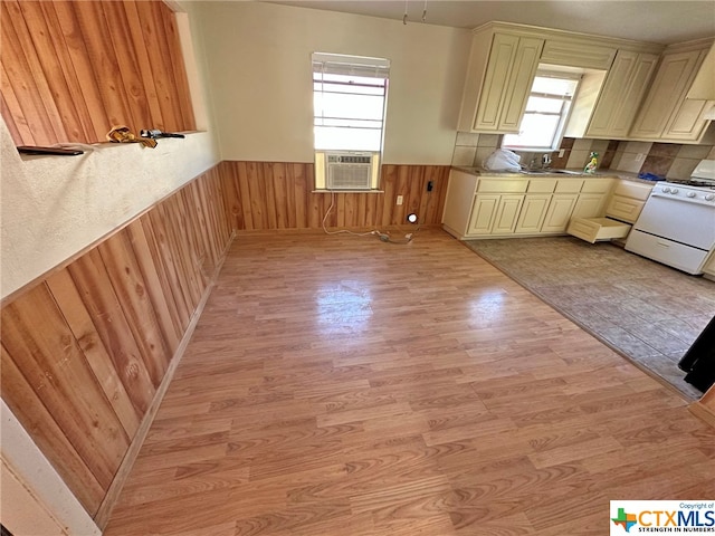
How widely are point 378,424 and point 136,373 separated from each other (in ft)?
3.72

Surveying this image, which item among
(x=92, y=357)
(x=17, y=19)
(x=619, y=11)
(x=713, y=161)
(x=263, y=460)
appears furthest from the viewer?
(x=713, y=161)

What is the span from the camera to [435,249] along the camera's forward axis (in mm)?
3381

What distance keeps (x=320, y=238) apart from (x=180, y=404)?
2.39m

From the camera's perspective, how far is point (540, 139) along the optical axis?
3.83 meters

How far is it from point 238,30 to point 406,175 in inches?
89.2

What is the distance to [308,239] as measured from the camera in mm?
3490

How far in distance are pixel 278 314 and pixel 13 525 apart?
1455 millimetres

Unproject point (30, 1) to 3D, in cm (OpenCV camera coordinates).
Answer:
(-176, -143, 153)

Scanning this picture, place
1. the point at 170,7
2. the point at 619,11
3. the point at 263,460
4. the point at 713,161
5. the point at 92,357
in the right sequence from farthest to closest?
the point at 713,161 > the point at 619,11 > the point at 170,7 > the point at 263,460 > the point at 92,357

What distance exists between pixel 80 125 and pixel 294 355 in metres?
1.97

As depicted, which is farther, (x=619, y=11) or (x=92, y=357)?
(x=619, y=11)

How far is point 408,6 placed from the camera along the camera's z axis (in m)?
2.60

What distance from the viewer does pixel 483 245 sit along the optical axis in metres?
3.52

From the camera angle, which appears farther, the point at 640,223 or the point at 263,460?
the point at 640,223

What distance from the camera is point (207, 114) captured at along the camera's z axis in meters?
2.63

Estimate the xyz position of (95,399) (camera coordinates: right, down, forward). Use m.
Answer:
(-0.93, 0.47, 1.02)

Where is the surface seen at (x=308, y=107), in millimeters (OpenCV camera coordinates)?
(-529, -1744, 3107)

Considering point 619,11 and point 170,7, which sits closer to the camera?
point 170,7

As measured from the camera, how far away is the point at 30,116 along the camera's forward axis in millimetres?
1677

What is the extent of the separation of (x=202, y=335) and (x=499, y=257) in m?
2.98

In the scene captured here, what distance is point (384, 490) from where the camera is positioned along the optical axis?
1131 mm

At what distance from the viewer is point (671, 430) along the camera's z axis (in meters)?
1.39
